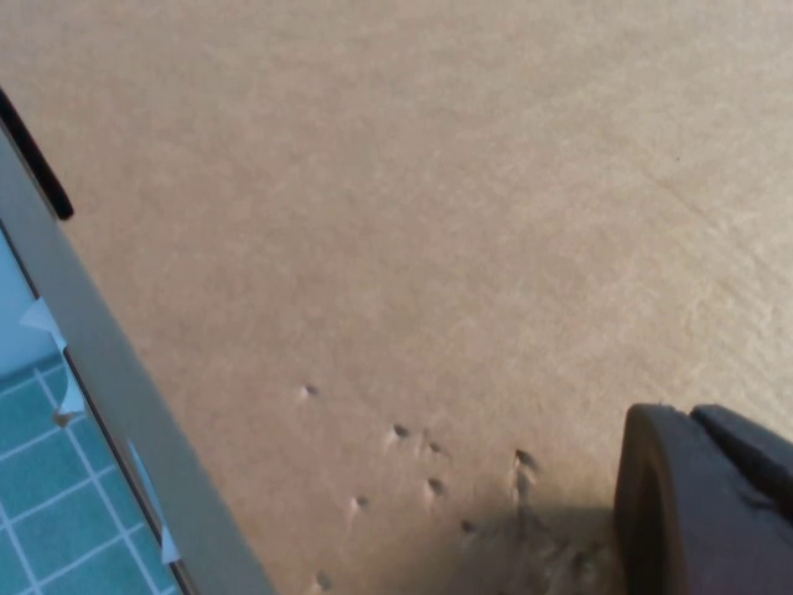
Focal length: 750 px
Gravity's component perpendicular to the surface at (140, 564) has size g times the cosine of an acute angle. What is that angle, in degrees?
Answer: 2 degrees.
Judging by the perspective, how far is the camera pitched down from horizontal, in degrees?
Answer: 49 degrees.
